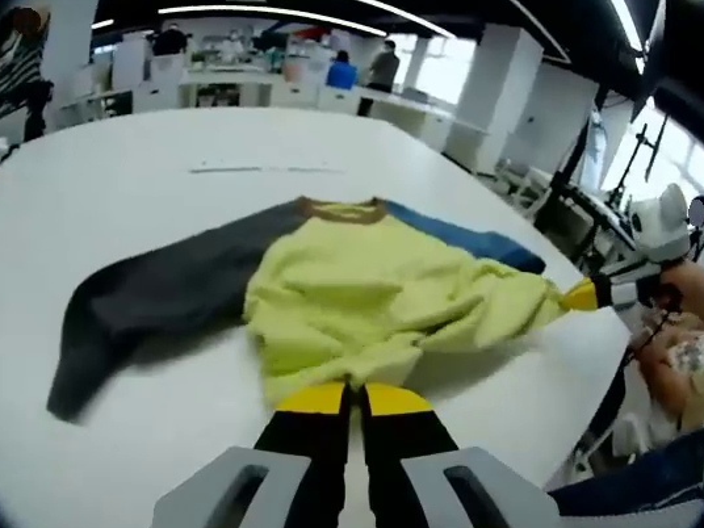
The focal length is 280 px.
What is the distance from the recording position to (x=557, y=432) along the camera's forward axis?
0.588 feet

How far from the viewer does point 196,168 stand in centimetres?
41.4

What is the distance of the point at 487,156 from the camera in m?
3.373

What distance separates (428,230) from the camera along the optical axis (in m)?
0.402

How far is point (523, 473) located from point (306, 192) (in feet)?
1.473

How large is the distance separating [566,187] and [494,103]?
337.5cm

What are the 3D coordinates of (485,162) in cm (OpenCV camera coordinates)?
(186.7, -143.5, 341.0)

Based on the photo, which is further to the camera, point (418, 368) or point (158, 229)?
point (158, 229)

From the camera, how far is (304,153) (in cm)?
55.5

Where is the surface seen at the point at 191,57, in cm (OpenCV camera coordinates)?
(-286.4, -369.3, 328.9)

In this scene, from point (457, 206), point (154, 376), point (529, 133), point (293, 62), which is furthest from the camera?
point (529, 133)

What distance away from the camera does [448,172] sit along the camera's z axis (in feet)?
2.304

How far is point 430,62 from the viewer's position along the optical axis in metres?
4.054

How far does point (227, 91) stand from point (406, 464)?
4.695 metres

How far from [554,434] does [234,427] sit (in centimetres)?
28.4

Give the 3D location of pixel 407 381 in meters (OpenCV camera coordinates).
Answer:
(0.045, 0.095, 0.208)

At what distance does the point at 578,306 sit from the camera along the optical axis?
22.7cm

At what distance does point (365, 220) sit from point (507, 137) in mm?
4151

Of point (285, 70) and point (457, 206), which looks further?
point (285, 70)

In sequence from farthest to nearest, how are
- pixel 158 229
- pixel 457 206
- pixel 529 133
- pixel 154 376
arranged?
pixel 529 133 → pixel 457 206 → pixel 158 229 → pixel 154 376

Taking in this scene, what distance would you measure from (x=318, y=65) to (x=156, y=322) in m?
2.467

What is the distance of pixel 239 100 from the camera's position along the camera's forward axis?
11.473 ft

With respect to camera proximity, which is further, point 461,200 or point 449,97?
point 449,97
